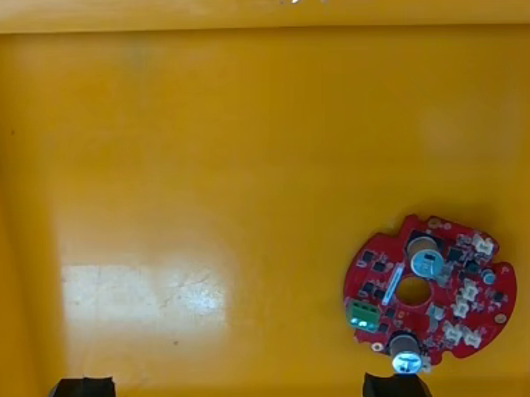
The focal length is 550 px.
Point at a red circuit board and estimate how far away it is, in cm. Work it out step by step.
Pixel: (458, 302)
Endpoints: (354, 334), (496, 254)
Span in the image = sqrt((496 - 354)**2 + (334 - 254)**2) = 163 px
Real span ~ 8.9 cm
Distance from the camera = focal length * real span / span in the image = 550 * 8.9 / 163 = 30.0 cm
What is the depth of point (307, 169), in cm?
28.1
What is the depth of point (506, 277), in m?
0.289
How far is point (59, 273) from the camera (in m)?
0.303
